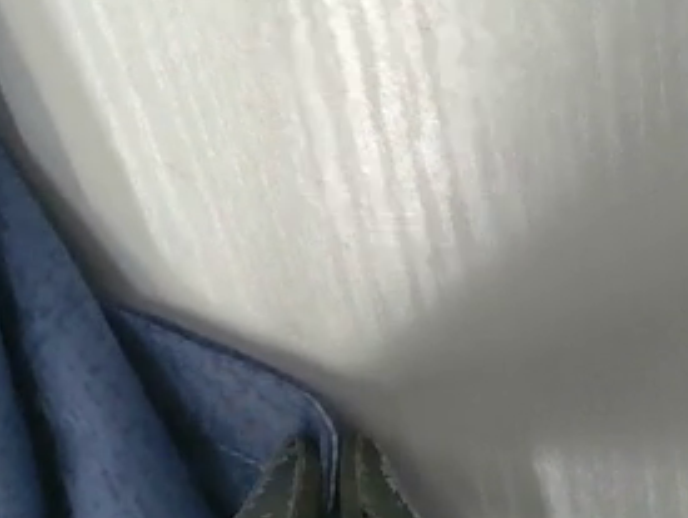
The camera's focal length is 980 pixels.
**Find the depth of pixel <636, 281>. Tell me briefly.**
10.5 cm from the camera.

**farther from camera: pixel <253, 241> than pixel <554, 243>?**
yep

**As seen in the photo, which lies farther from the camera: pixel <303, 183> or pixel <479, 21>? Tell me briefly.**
Pixel <303, 183> sits farther back.

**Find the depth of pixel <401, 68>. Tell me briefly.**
Depth: 10.9 cm.

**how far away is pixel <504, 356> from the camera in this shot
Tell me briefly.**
That's 12.0 cm.

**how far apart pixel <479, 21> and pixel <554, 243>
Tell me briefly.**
Estimated: 2.5 cm.

